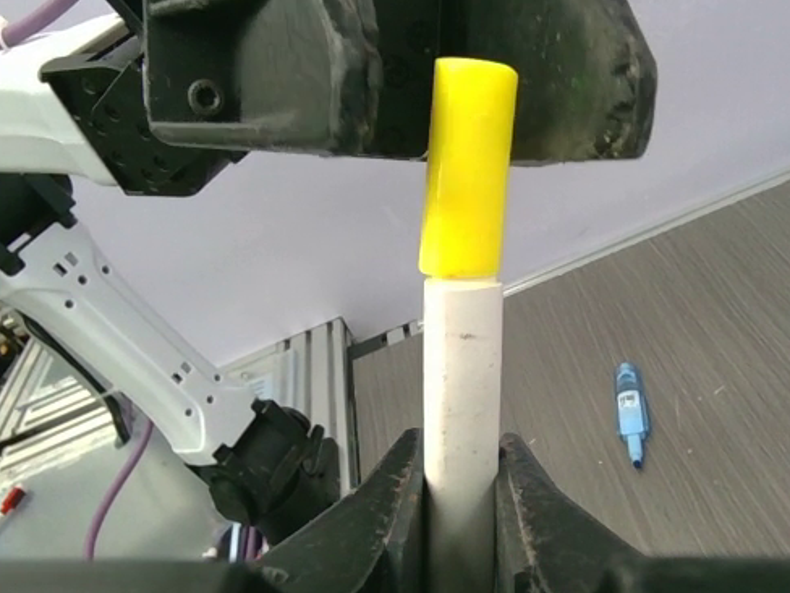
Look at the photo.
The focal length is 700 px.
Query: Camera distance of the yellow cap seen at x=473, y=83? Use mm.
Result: 96 millimeters.
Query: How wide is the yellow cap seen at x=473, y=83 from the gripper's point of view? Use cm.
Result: 1.2 centimeters.
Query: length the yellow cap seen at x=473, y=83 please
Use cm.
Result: 3.0 centimeters.
